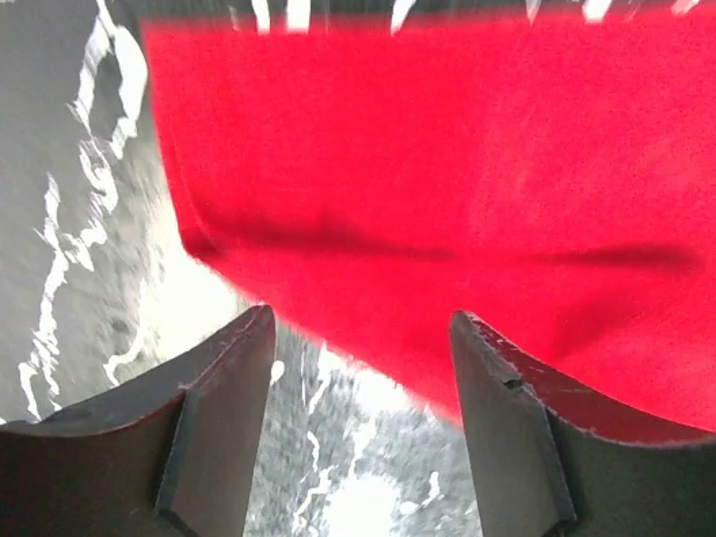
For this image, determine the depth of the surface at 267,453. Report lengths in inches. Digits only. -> 9.0
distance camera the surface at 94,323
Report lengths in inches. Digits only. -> 8.2
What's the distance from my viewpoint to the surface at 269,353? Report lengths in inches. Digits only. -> 5.7
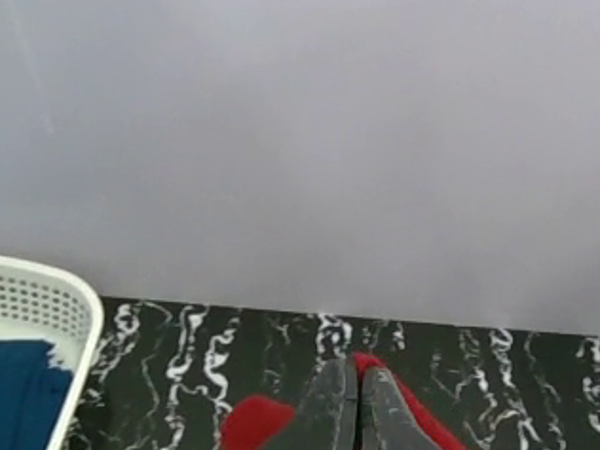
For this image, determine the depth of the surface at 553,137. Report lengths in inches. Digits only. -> 28.1
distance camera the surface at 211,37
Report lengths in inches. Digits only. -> 25.5
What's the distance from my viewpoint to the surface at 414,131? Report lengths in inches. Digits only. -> 28.0
